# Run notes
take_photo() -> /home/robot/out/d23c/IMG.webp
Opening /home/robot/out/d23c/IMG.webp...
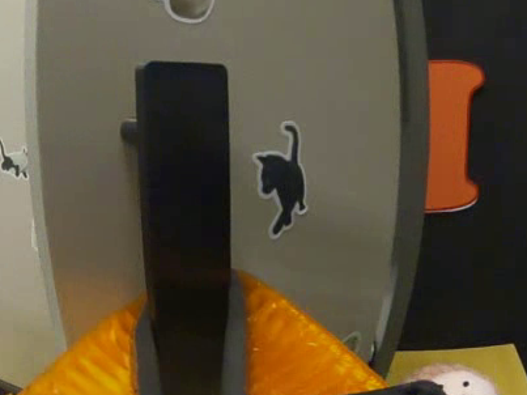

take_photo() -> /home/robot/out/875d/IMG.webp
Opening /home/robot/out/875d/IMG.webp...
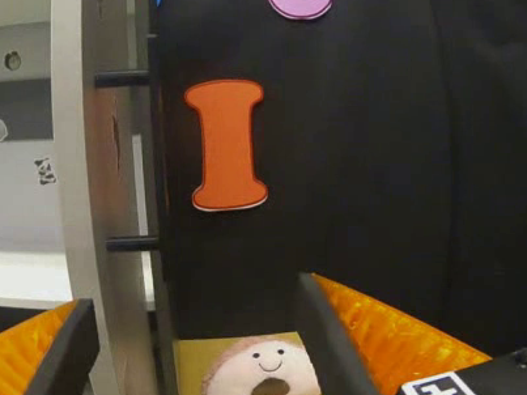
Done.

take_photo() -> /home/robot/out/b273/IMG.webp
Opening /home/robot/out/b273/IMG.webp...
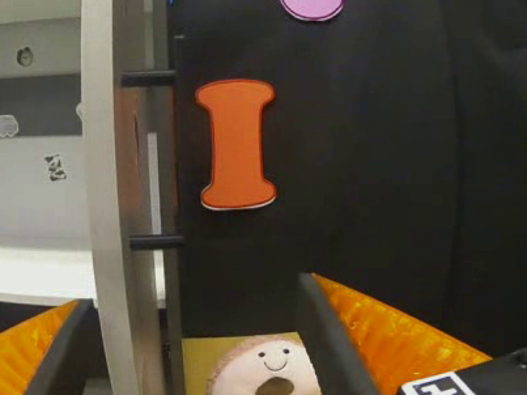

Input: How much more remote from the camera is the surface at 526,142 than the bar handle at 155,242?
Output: 0.579 m farther.
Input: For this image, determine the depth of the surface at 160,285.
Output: It's 0.462 m away.
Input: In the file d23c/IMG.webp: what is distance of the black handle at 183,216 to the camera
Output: That's 0.125 m.
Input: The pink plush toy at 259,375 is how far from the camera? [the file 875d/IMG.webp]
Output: Close to 0.660 m.
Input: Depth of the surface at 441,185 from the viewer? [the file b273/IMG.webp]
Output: It's about 0.968 m away.
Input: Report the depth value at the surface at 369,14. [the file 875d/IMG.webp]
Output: Estimated at 0.901 m.
